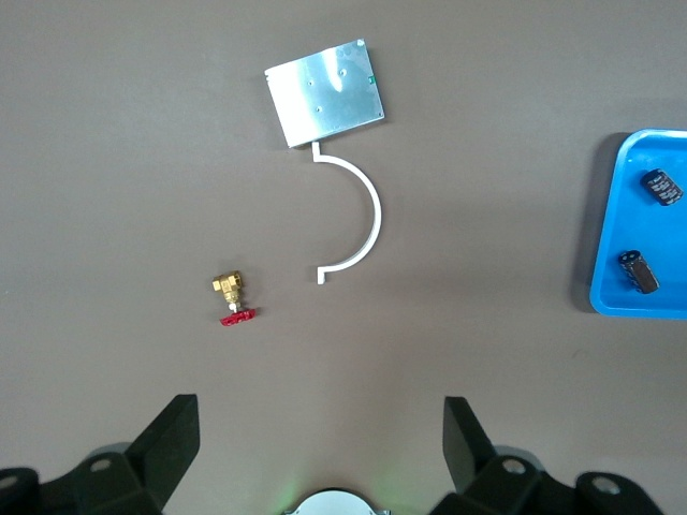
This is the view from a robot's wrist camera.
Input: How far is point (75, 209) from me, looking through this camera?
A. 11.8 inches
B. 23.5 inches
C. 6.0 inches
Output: B
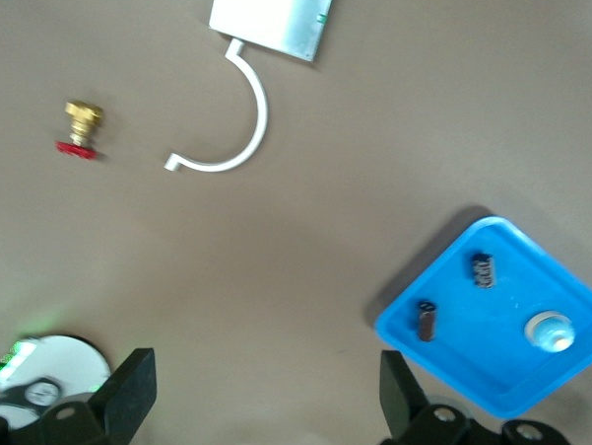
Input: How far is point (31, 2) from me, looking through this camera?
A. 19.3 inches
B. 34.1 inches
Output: A
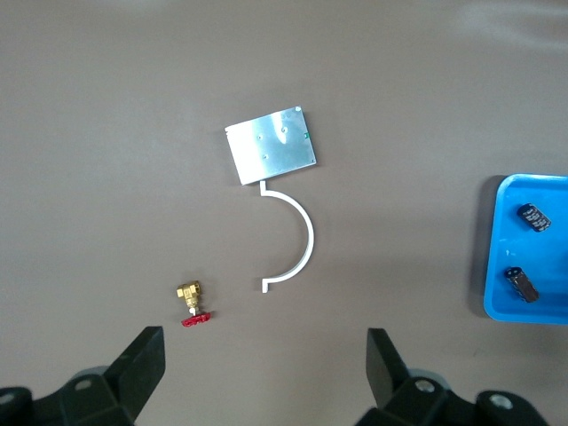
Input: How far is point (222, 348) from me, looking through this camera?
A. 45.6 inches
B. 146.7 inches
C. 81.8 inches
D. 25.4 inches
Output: D
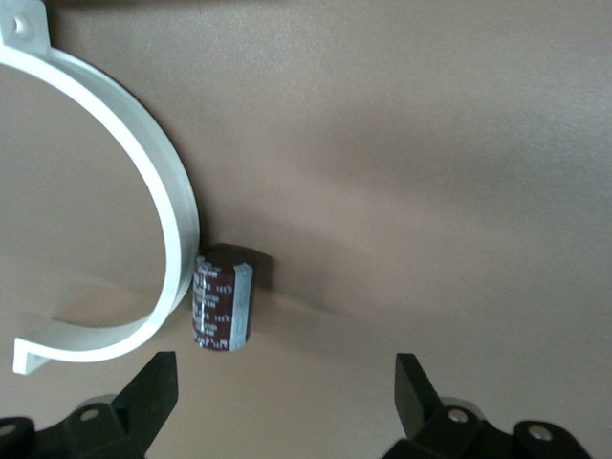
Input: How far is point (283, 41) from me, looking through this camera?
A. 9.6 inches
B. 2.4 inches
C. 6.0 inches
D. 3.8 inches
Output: C
